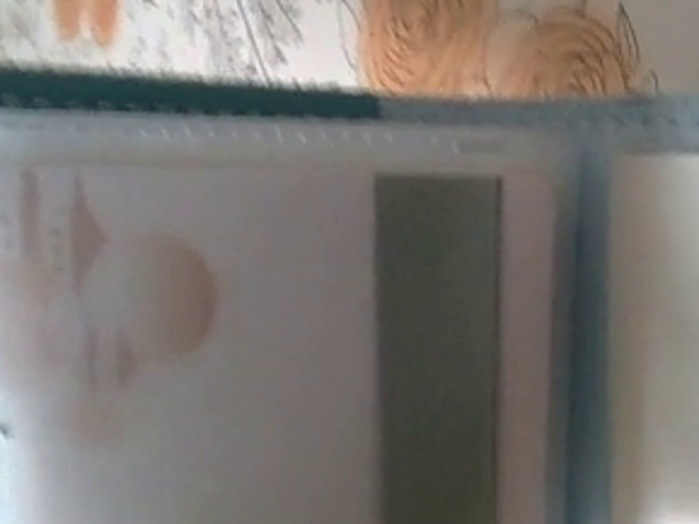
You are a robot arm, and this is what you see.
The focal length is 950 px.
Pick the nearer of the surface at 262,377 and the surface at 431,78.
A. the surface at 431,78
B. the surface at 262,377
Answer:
B
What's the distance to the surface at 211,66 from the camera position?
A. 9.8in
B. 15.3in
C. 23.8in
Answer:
A
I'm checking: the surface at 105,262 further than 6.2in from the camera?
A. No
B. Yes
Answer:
A
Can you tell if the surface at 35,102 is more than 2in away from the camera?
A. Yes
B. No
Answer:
A
